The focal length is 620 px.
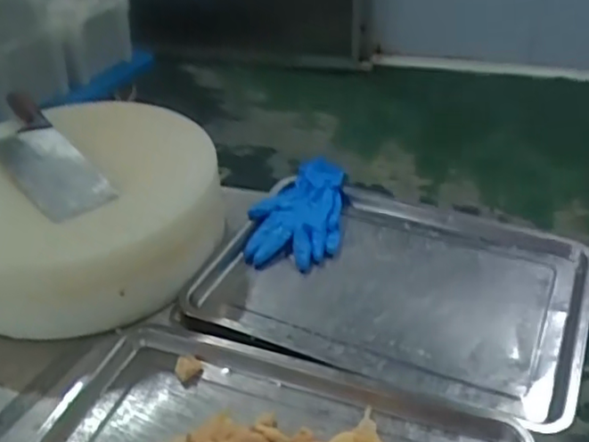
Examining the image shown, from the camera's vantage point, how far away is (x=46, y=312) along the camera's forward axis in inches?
30.71

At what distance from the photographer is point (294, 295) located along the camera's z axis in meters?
0.83

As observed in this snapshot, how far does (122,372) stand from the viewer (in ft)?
2.46

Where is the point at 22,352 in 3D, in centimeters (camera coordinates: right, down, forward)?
(-34.5, 16.7, 80.2)

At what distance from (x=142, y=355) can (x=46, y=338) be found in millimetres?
134

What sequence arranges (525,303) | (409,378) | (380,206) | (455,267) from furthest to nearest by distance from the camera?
(380,206) → (455,267) → (525,303) → (409,378)

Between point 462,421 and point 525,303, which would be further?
point 525,303

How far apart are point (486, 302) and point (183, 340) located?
1.286 ft

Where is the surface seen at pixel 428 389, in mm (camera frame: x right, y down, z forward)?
(153, 193, 703)

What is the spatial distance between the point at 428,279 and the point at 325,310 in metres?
0.17

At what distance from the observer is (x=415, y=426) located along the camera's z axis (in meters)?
0.66

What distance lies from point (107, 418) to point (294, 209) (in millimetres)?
422

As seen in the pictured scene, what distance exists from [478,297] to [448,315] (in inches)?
2.25

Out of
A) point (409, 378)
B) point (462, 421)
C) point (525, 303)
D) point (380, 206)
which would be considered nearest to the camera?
point (462, 421)

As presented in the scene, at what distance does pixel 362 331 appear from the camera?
2.568ft

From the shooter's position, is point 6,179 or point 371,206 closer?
point 6,179

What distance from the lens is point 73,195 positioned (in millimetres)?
817

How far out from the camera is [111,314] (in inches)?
31.09

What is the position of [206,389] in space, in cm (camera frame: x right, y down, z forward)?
(-10.1, 19.3, 71.4)

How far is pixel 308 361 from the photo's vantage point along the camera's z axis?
712 mm

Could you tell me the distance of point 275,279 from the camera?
2.829 ft

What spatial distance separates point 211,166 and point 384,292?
1.069 feet

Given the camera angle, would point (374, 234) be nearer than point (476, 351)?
No
